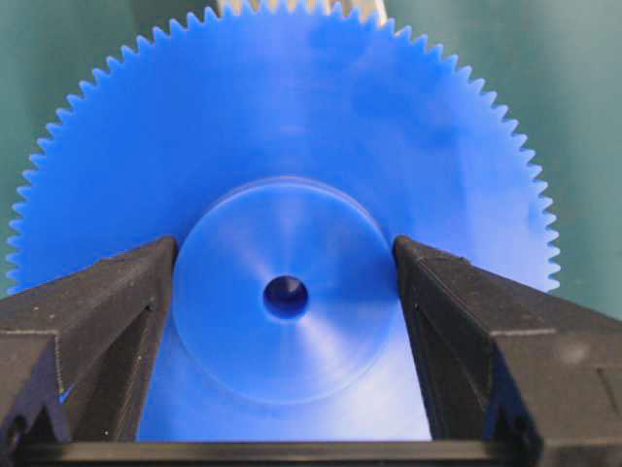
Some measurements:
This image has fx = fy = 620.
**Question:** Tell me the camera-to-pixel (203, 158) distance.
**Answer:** 161 millimeters

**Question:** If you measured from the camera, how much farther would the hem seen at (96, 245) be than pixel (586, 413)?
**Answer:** I'd need a view that shows the hem, and this one doesn't.

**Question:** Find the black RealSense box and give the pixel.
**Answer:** I don't see any black RealSense box in this image.

